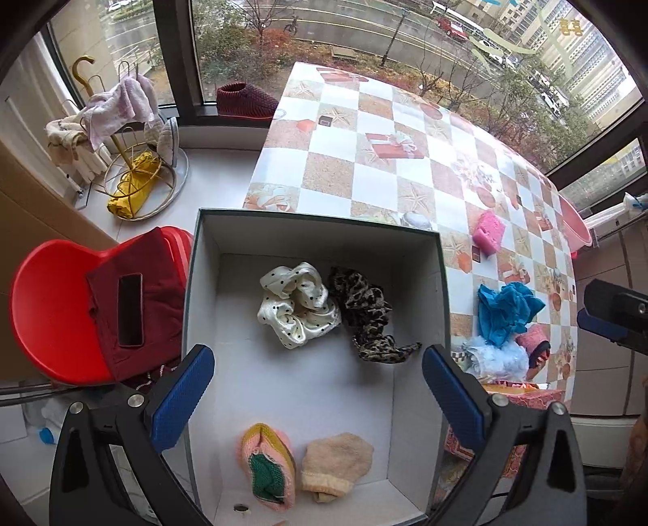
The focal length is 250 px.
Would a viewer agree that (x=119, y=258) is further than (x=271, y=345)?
Yes

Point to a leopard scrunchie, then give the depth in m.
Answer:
[367,317], 0.227 m

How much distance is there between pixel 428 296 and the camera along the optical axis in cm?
21.5

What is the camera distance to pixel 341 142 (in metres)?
0.328

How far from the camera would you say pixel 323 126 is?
12.99 inches

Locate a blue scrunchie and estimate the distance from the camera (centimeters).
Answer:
(506, 311), 26.9 centimeters

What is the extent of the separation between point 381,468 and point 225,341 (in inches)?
9.57

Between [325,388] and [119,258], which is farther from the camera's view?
[119,258]

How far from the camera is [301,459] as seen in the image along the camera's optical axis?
218 mm

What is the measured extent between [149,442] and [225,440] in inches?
8.58

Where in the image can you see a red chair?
(44, 307)

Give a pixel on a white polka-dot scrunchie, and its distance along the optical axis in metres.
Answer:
[297, 310], 0.240 metres

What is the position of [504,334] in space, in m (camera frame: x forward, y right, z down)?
(0.273, 0.264, 0.082)

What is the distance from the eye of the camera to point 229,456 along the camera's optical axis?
0.206 m

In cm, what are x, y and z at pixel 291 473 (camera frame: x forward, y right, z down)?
(15.7, -2.2, 16.2)

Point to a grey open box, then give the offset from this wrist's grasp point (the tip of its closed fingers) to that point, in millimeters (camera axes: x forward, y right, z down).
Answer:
[441,291], offset (66, 107, -22)

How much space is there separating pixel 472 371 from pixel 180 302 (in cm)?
52.1

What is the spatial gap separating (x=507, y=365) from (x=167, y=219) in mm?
1060

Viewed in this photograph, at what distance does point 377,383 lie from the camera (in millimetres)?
258

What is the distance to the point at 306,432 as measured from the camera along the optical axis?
23.0 centimetres

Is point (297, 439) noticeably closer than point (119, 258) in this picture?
Yes

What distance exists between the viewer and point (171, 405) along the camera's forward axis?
0.214ft

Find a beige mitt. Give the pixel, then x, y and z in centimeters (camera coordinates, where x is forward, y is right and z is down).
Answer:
(338, 463), at (19.3, 2.0, 18.3)
